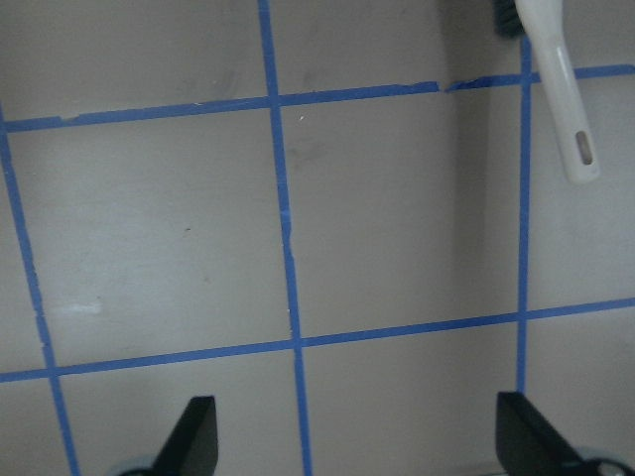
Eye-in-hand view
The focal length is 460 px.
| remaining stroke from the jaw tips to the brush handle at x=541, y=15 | 228 mm |
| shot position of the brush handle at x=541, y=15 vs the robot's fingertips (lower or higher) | higher |
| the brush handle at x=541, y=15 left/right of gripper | right |
